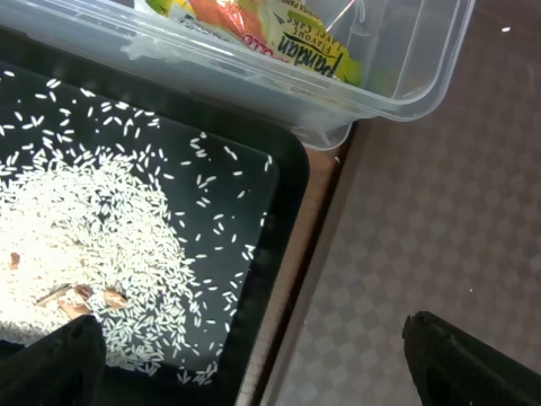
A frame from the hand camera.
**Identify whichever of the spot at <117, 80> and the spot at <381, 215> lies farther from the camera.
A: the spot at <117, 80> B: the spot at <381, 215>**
B

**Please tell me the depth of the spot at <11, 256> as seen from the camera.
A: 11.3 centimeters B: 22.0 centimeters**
B

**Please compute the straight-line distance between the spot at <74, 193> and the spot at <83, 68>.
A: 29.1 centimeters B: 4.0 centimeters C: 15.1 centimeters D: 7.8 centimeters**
D

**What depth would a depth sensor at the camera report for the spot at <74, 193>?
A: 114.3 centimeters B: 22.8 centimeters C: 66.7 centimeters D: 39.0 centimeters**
B

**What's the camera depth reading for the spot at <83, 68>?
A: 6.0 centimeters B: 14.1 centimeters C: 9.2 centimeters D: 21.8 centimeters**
D

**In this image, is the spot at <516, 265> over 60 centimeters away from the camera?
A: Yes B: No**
B

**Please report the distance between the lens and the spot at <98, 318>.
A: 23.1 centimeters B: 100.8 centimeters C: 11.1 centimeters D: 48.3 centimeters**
A

